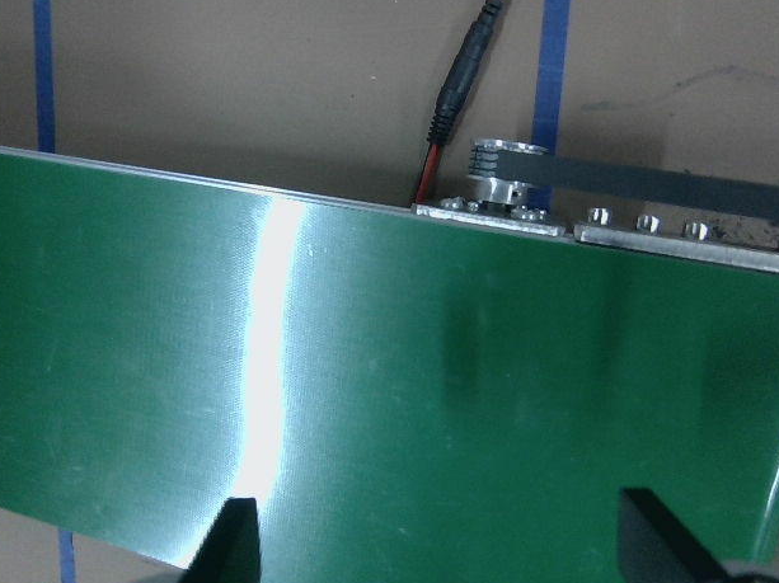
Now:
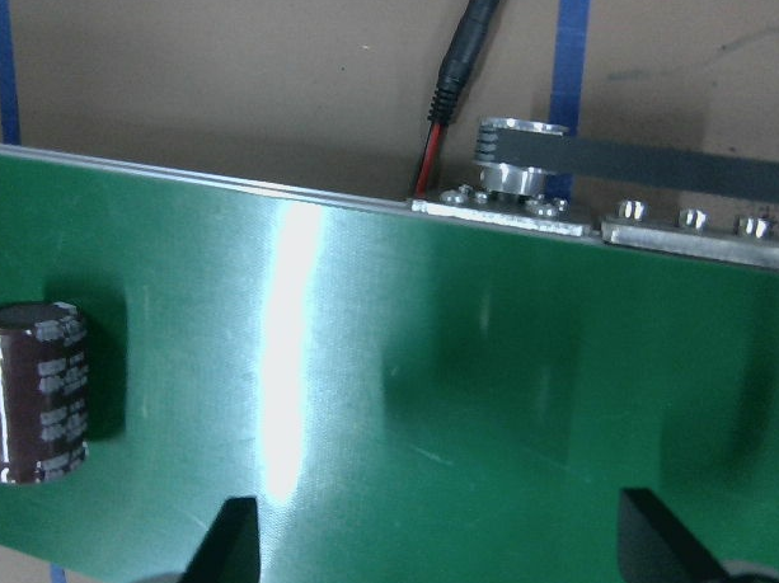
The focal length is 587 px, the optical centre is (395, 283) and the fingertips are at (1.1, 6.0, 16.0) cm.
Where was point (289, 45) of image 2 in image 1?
[304, 74]
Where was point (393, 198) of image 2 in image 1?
[398, 205]
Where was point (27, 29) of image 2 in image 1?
[67, 53]
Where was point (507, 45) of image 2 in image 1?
[496, 78]
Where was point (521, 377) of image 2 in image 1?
[503, 361]
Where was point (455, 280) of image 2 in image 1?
[451, 273]
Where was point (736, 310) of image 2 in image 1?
[684, 297]
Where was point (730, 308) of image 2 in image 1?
[678, 295]
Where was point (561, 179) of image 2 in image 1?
[541, 191]
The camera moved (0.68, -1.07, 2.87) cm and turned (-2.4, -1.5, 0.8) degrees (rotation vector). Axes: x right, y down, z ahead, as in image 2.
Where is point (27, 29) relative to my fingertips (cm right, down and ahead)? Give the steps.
Match in image 1: (67, 53)
Lens distortion: small
Without the rotation = (67, 53) rotated by (2.4, 1.5, -0.8) degrees = (78, 32)
Parallax in x = 78 − 27 = 51 px
Pixels from centre = 78 − 395 = -317 px
Depth = (focal length × move right − pixels from centre × move ahead) ÷ parallax = (587 × 0.68 − (-317) × 2.87) ÷ 51 = (399.16 − (-909.79)) ÷ 51 = 1308.95 ÷ 51 = 25.7 cm
Right of the camera = (x − centre x) × depth ÷ focal length = (27 − 395) × 25.7 ÷ 587 = -16.1 cm
Down from the camera = (y − centre y) × depth ÷ focal length = (29 − 283) × 25.7 ÷ 587 = -11.1 cm
From the fingertips = (right, down, depth) − fingertips = (-16.1, -11.1, 25.7) − (1.1, 6.0, 16.0) = (-17.2, -17.1, 9.7) cm
If I closed now, would that point be between the fingertips? no
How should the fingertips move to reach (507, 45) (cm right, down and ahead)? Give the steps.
Match in image 1: (496, 78)
Lens distortion: small
Without the rotation = (496, 78) rotated by (2.4, 1.5, -0.8) degrees = (511, 47)
Parallax in x = 511 − 507 = 4 px, too small to triangulate
Estimated depth ≈ 20.7 cm
Right of the camera = (x − centre x) × depth ÷ focal length = (507 − 395) × 20.7 ÷ 587 = 3.9 cm
Down from the camera = (y − centre y) × depth ÷ focal length = (45 − 283) × 20.7 ÷ 587 = -8.4 cm
From the fingertips = (right, down, depth) − fingertips = (3.9, -8.4, 20.7) − (1.1, 6.0, 16.0) = (2.8, -14.4, 4.7) cm
If I closed now, would that point be between the fingertips? no
